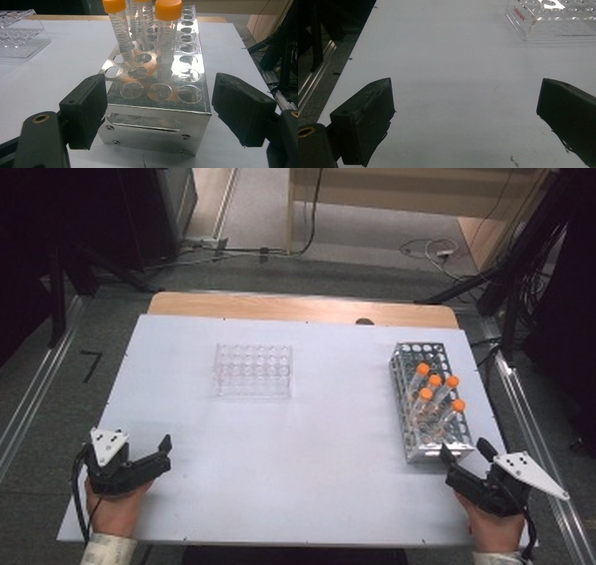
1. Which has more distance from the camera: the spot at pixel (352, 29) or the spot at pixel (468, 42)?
The spot at pixel (352, 29) is further away.
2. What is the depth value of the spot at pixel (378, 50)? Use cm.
Close to 19.2 cm.
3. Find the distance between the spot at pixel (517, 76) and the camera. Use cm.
17.3 cm from the camera.
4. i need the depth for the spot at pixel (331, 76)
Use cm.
Its depth is about 106.6 cm.
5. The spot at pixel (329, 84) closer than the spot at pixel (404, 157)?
No
